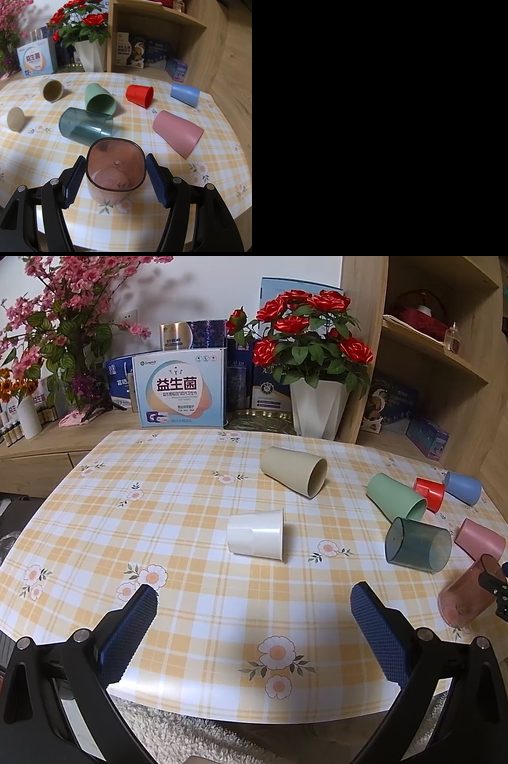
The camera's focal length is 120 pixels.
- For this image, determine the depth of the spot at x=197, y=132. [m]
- 0.199 m
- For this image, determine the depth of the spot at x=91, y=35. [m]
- 0.339 m
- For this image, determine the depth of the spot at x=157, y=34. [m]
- 0.606 m
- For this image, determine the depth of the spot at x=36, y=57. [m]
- 0.473 m
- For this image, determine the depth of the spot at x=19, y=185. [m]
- 0.141 m
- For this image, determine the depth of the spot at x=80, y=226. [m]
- 0.125 m
